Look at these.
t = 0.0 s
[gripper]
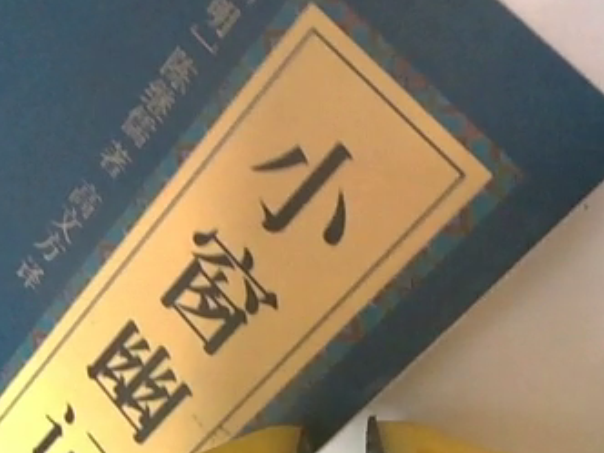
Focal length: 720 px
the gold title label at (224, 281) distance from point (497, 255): 3.7 cm.
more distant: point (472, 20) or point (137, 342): Point (137, 342).
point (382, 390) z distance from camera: 9.8 cm.
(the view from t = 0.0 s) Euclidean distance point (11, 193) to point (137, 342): 3.1 cm.
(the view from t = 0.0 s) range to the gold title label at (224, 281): 10.2 cm.
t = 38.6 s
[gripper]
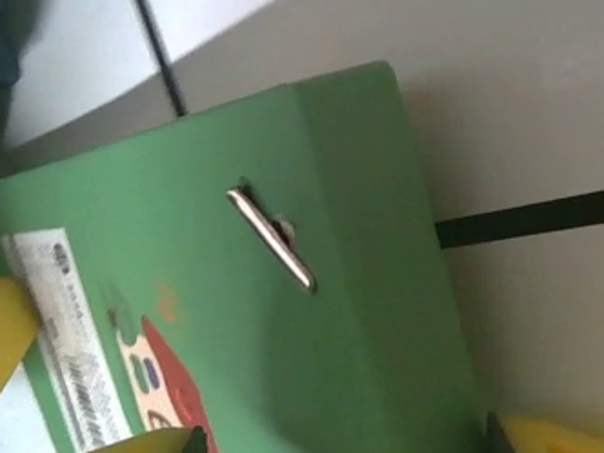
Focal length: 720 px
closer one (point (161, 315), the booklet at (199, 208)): The booklet at (199, 208).
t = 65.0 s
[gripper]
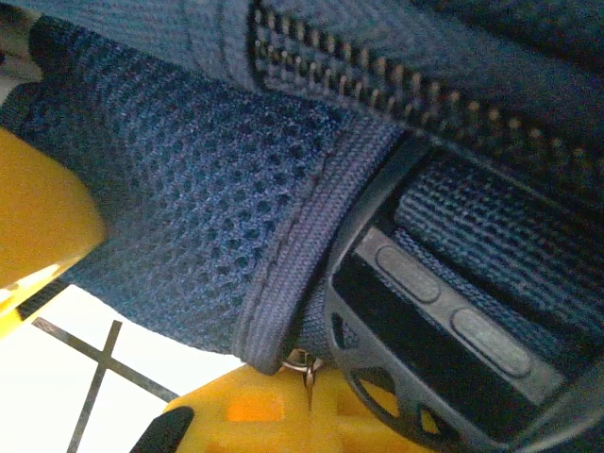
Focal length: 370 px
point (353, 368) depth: 6.1 cm.
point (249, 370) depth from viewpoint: 7.6 cm.
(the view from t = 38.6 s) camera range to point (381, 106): 8.0 cm.
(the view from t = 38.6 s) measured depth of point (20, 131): 18.0 cm.
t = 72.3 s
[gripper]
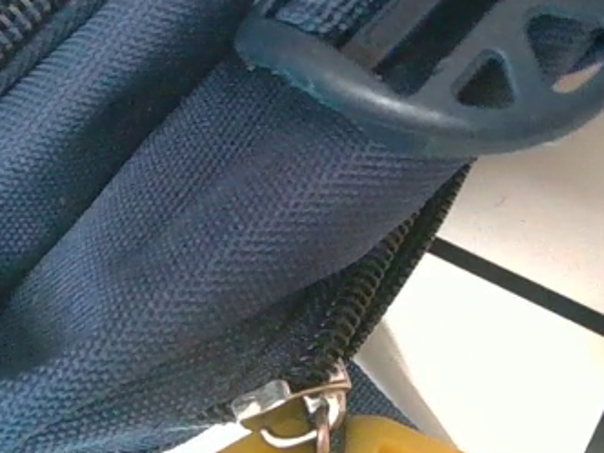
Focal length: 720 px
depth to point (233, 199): 7.3 cm.
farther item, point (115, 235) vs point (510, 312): Point (510, 312).
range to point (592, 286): 14.3 cm.
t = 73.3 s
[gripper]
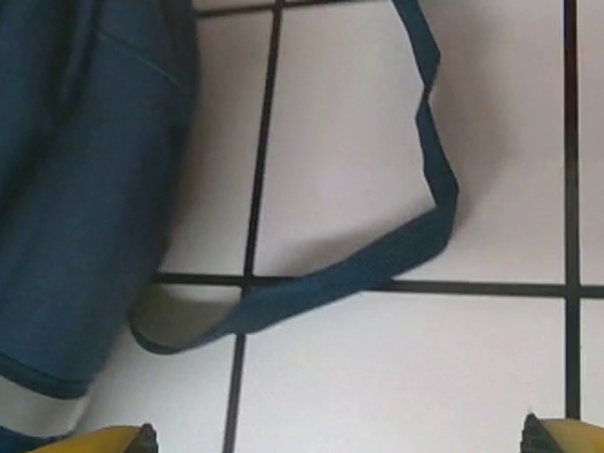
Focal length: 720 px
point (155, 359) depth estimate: 23.9 cm.
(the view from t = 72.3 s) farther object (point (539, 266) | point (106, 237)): Point (539, 266).
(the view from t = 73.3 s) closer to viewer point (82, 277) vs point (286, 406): Point (82, 277).
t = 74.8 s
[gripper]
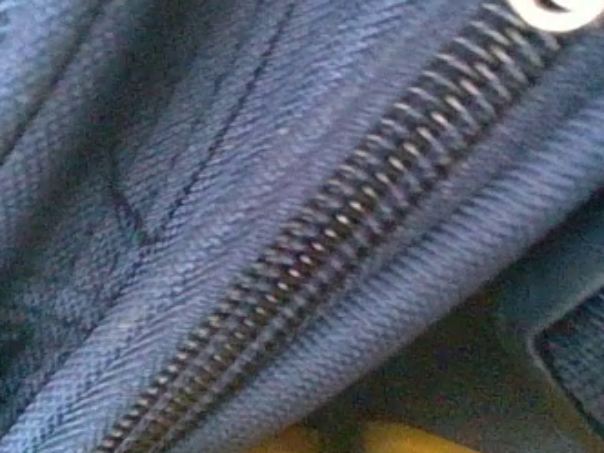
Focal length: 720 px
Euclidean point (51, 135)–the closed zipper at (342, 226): 3.3 cm.
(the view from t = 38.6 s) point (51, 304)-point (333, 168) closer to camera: Point (333, 168).
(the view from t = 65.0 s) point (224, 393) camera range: 6.9 cm.
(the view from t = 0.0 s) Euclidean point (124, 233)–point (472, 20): 5.8 cm.
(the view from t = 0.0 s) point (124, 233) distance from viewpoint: 10.7 cm.
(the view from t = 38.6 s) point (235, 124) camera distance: 8.2 cm.
